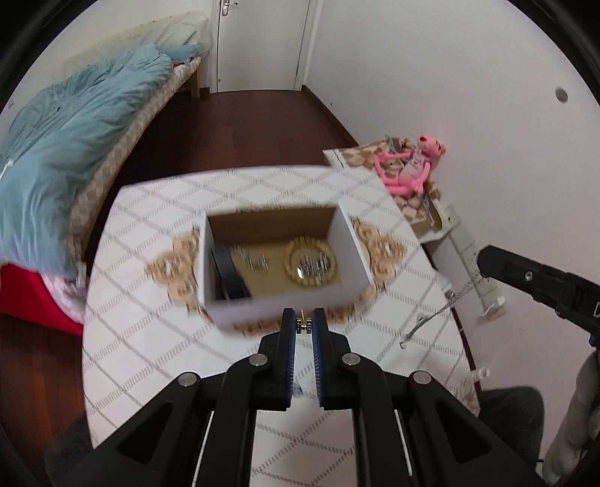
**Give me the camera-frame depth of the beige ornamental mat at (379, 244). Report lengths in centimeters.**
Around 36.3 cm

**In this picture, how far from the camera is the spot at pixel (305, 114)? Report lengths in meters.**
Around 1.592 m

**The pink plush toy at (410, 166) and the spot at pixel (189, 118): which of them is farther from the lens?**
The spot at pixel (189, 118)

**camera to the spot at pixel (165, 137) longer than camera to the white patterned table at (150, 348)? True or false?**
True

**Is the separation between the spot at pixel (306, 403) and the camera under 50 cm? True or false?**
True

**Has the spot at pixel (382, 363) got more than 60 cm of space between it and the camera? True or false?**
False

